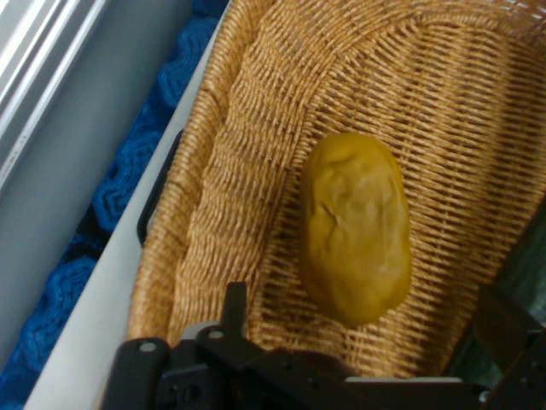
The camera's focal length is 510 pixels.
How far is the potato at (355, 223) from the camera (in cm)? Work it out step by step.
Real size ≈ 9.2 cm
Endpoints: (355, 133), (355, 328)
Size in pixels = 328 - 133 = 195 px
Depth = focal length * real size / size in pixels = 510 * 9.2 / 195 = 24.1 cm
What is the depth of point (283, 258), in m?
0.283
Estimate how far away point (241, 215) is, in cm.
28.1
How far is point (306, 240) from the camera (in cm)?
23.7
